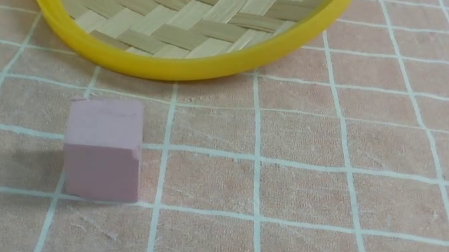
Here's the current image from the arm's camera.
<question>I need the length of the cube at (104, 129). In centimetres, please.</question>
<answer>About 4.8cm.</answer>
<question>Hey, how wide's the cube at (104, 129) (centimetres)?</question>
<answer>About 3.3cm.</answer>
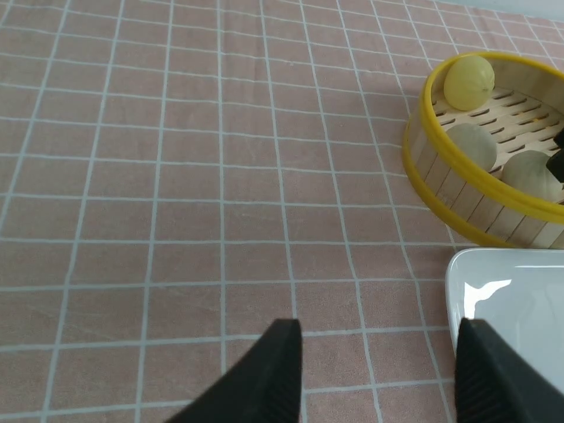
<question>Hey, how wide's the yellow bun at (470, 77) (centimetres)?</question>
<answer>About 5.0cm.</answer>
